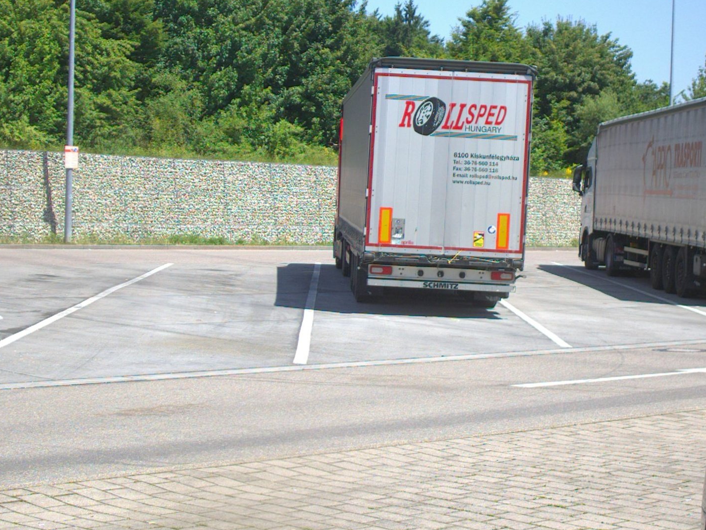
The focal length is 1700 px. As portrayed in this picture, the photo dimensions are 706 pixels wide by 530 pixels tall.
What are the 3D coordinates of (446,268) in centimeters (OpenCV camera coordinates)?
(149, 6, 2696)

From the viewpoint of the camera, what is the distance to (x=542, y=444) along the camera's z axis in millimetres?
10939

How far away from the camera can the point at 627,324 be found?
88.1ft

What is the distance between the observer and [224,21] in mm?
57553

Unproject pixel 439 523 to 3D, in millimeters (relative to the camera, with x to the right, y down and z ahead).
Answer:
(414, 1224, 8090)

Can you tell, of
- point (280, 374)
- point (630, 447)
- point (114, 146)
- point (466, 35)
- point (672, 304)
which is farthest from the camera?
point (466, 35)

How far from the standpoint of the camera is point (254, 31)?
2287 inches

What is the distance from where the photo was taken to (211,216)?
171 feet

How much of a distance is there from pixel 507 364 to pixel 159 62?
125ft

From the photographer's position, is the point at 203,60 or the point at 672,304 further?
the point at 203,60

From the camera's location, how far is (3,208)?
46834mm

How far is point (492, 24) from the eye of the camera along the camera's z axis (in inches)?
2740

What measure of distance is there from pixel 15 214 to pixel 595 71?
31016mm

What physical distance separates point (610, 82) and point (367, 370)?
54.0m

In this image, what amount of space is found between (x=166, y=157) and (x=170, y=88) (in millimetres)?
3895

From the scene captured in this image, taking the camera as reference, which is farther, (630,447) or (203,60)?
(203,60)

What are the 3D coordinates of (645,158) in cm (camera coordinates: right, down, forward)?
(703, -253, 4077)

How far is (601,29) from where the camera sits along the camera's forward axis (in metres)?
74.3

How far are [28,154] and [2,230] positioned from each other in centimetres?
238

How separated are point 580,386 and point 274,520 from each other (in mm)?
8947

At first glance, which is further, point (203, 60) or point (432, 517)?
point (203, 60)

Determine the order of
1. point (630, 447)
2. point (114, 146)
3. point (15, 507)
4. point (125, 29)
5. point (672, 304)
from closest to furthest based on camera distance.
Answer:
point (15, 507) → point (630, 447) → point (672, 304) → point (114, 146) → point (125, 29)

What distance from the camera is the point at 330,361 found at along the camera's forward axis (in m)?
19.6
